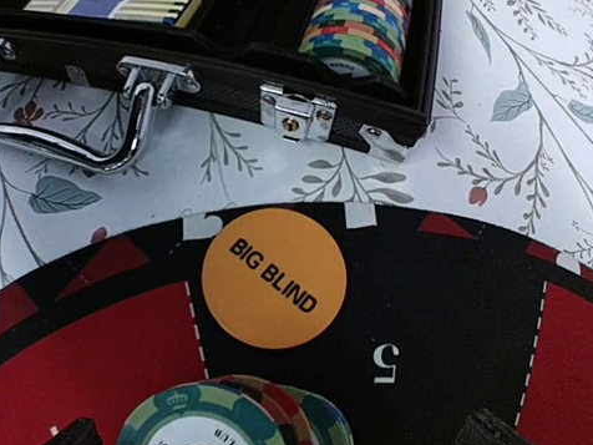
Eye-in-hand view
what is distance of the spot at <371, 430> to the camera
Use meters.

0.127 m

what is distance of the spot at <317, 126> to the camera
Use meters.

0.151 m

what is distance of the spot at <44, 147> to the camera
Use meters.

0.152 m

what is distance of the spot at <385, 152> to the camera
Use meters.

0.161 m

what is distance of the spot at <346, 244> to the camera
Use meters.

0.151 m

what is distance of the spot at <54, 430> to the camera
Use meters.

0.117 m

